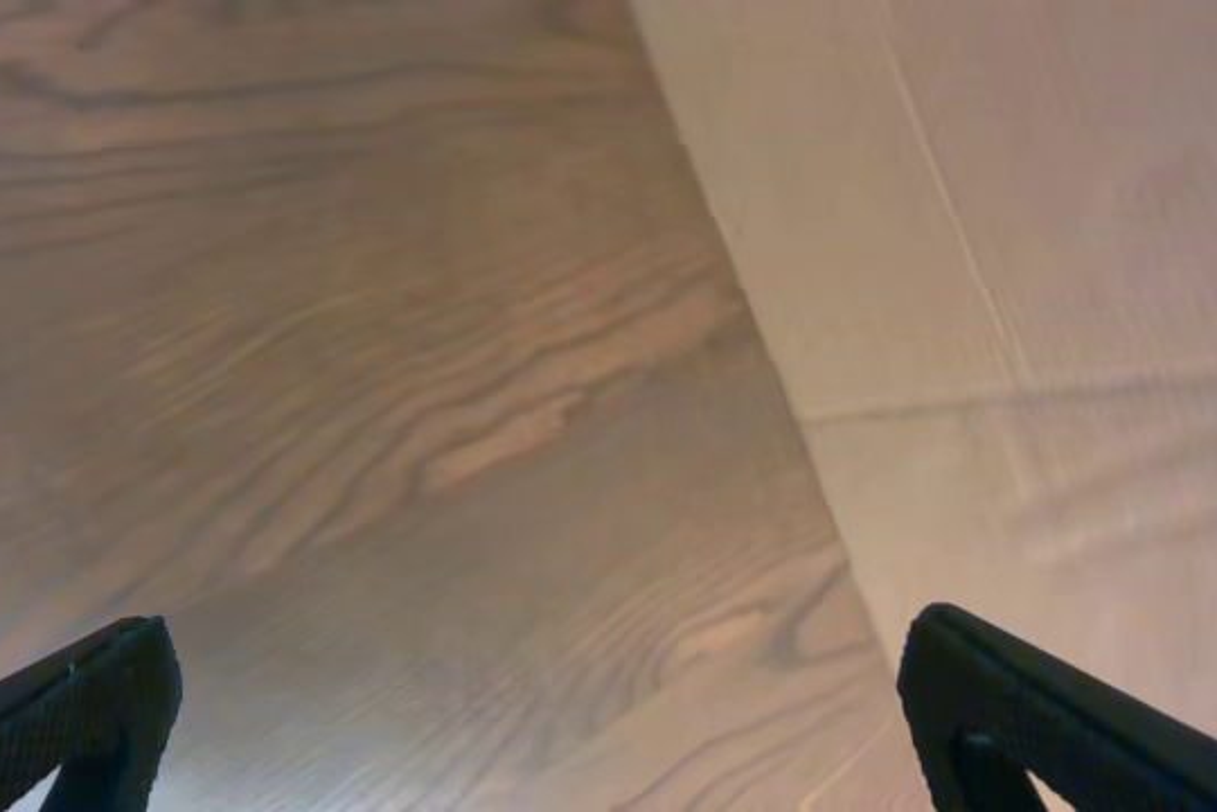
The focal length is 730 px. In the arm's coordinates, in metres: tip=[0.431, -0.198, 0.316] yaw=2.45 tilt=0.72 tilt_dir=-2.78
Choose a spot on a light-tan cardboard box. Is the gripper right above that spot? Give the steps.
Light-tan cardboard box: pixel (976, 159)
Spot straight below the gripper: (288, 567)
Error right in the picture ≈ 0.295 m
Error up in the picture ≈ 0.202 m
Picture right, in the arm's axes = (cos(yaw), sin(yaw)) = (cos(2.45), sin(2.45)) = (-0.770, 0.638)
Picture up, in the arm's axes = (-sin(yaw), cos(yaw)) = (-0.638, -0.770)
Move = error right × picture right + error up × picture up = 0.295 × (-0.770, 0.638) + 0.202 × (-0.638, -0.770) = (-0.356, 0.033) m
Goal = tip + move = (0.431, -0.198) + (-0.356, 0.033) = (0.075, -0.165) m
Length of the move = √((-0.356)² + 0.033²) = 0.358 m
Lined up (within 0.02 m)? 0.358 ≥ 0.02, so no
